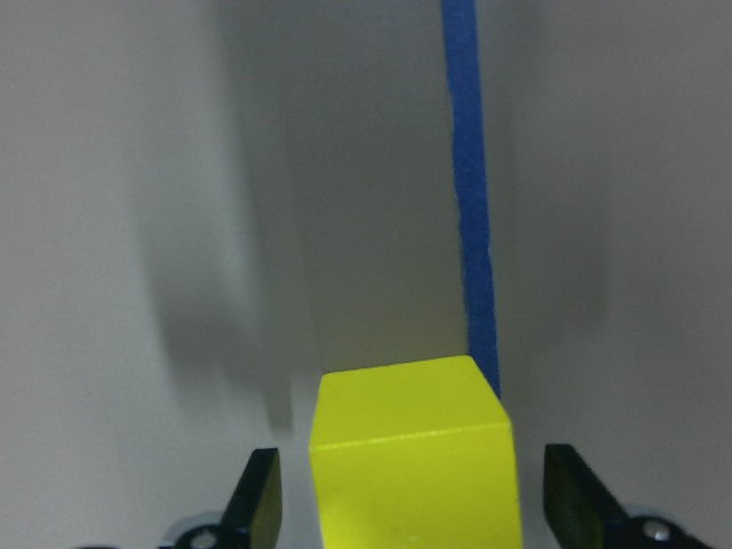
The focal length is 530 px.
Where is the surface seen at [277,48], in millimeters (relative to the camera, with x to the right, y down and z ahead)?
(-27, -68, 157)

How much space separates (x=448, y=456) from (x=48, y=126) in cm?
14.9

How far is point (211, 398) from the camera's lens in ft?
0.578

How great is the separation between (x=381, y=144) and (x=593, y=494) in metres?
0.110

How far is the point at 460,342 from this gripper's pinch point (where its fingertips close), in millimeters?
42

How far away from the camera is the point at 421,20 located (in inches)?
6.16

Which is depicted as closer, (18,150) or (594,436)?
(18,150)

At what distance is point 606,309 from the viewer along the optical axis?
17.3 centimetres

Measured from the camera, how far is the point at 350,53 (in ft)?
0.517

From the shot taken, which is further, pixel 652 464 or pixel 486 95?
pixel 652 464

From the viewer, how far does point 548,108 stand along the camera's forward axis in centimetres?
16.2

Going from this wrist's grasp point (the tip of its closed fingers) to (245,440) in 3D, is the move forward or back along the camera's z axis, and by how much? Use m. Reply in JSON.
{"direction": "forward", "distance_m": 0.019}

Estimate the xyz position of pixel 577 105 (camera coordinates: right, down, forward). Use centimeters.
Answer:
(6.3, -5.2, 16.2)

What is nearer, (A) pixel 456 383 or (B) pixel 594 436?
(A) pixel 456 383

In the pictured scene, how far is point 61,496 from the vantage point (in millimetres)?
181

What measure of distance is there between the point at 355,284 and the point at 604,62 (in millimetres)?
101

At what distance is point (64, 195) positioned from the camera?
0.536 ft

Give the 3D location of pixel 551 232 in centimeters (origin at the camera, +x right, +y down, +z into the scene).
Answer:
(5.8, -1.4, 16.8)

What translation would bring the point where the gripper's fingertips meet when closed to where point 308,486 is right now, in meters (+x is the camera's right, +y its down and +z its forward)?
(-0.033, 0.015, 0.023)

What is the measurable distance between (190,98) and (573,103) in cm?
11.6

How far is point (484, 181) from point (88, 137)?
0.122 m

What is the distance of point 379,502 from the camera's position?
0.422 ft

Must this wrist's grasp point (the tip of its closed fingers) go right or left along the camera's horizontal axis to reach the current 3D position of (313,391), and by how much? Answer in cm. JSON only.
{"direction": "left", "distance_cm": 3.1}

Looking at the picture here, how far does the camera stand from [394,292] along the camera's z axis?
17.1 centimetres

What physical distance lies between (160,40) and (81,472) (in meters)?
0.143
